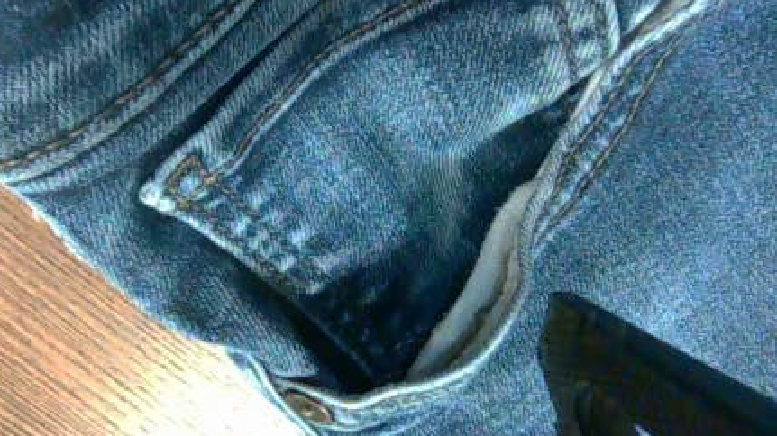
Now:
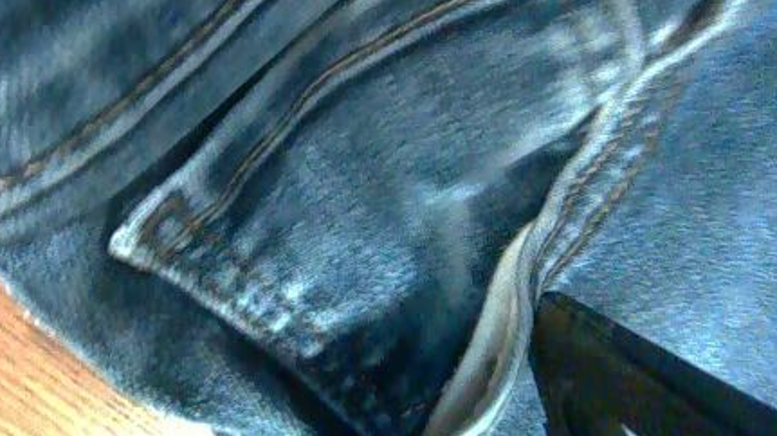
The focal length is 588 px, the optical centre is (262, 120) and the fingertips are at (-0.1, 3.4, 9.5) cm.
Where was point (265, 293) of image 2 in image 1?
[272, 239]
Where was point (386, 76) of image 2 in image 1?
[383, 50]
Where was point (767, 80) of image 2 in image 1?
[750, 55]
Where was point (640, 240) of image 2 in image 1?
[620, 202]
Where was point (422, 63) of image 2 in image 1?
[417, 39]
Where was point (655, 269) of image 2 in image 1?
[631, 228]
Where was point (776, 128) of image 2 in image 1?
[757, 101]
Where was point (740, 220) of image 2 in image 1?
[715, 185]
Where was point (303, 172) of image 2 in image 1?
[308, 134]
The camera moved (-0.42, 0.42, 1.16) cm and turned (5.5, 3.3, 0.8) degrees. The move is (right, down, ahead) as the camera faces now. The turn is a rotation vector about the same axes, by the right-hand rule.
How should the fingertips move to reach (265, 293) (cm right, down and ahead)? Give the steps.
Same point in image 1: (272, 239)
Lens distortion: small
Without the rotation = (272, 239) rotated by (-5.5, -3.3, -0.8) degrees = (240, 299)
Shift in x = 240 - 265 = -25 px
Pixels from centre = 240 - 262 = -22 px
Depth = (focal length * move right - pixels from centre * move ahead) / shift = (588 * (-0.42) - (-22) * 1.16) / (-25) = (-246.96 - (-25.52)) / (-25) = -221.44 / (-25) = 8.9 cm
Right of the camera = (x - centre x) * depth / focal length = (265 - 262) * 8.9 / 588 = 0.0 cm
Down from the camera = (y - centre y) * depth / focal length = (293 - 120) * 8.9 / 588 = 2.6 cm
From the fingertips = (right, down, depth) - fingertips = (0.0, 2.6, 8.9) - (-0.1, 3.4, 9.5) = (0.1, -0.8, -0.6) cm
Between the fingers? yes
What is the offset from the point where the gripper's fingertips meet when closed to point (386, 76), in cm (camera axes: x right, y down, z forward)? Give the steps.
Same point in image 1: (383, 50)
Lens distortion: small
Without the rotation = (383, 50) rotated by (-5.5, -3.3, -0.8) degrees = (347, 106)
Shift in x = 347 - 386 = -39 px
Pixels from centre = 347 - 262 = 85 px
Depth = (focal length * move right - pixels from centre * move ahead) / shift = (588 * (-0.42) - 85 * 1.16) / (-39) = (-246.96 - 98.6) / (-39) = -345.56 / (-39) = 8.9 cm
Right of the camera = (x - centre x) * depth / focal length = (386 - 262) * 8.9 / 588 = 1.9 cm
Down from the camera = (y - centre y) * depth / focal length = (76 - 120) * 8.9 / 588 = -0.7 cm
From the fingertips = (right, down, depth) - fingertips = (1.9, -0.7, 8.9) - (-0.1, 3.4, 9.5) = (2.0, -4.1, -0.6) cm
Between the fingers? no
